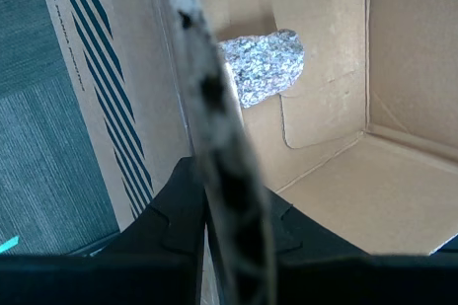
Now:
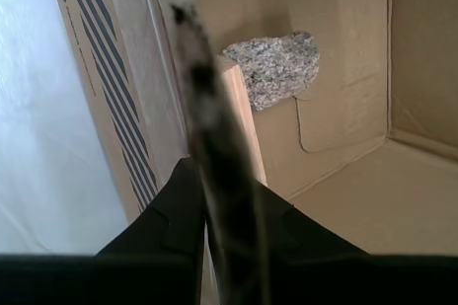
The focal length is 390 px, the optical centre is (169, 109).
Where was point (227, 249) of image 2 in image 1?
on the gripper
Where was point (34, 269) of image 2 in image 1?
on the gripper
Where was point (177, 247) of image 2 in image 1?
on the gripper
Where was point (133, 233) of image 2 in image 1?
on the gripper
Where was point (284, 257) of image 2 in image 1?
on the gripper
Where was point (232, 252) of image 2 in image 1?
on the gripper
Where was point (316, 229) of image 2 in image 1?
on the gripper
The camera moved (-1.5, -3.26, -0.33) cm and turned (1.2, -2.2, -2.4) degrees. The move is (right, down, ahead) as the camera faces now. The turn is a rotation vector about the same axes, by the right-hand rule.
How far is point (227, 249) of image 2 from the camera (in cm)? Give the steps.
Same point in image 1: it moves with the camera, so can't triangulate
Depth ≈ 8.1 cm
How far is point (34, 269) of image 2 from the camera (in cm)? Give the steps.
Same point in image 1: it moves with the camera, so can't triangulate
Depth ≈ 3.4 cm
